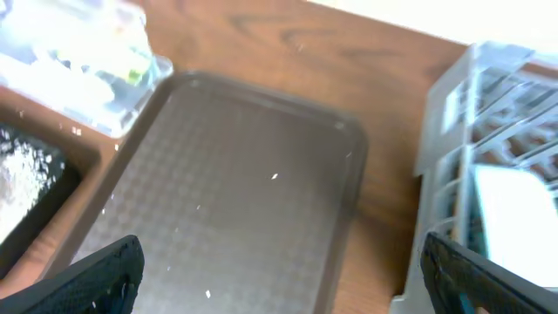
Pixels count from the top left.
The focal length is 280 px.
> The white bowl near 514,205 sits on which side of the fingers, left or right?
Right for the white bowl near 514,205.
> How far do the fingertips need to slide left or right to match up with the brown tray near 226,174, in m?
0.065m left.
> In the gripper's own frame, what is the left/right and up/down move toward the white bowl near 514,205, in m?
Move 0.198m right and 0.064m down.
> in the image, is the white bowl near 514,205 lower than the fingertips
No.
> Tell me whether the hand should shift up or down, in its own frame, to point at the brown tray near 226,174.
Move the gripper down.
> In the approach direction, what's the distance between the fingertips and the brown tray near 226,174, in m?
Approximately 0.245m.
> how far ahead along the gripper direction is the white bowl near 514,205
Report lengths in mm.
Around 125mm forward.
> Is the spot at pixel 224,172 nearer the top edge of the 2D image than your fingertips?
Yes.
